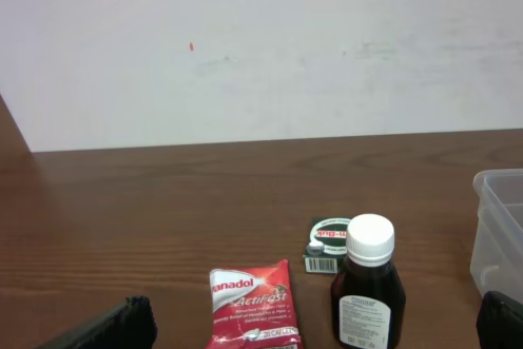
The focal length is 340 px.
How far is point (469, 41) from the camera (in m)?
0.529
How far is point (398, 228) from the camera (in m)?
0.387
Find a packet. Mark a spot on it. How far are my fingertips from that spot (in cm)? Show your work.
Where the fingertips would meet: at (304, 311), depth ≈ 9.5 cm
Packet: at (254, 331), depth ≈ 24.0 cm
Forward = object depth − fingertip depth = 24.0 − 9.5 = 14.5 cm
Right of the fingertips ≈ -3.6 cm
Down from the fingertips ≈ 6.6 cm
Straight-line distance = √(forward² + right² + down²) = √(14.5² + (-3.6)² + 6.6²) = 16.3 cm
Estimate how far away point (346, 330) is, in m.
0.251
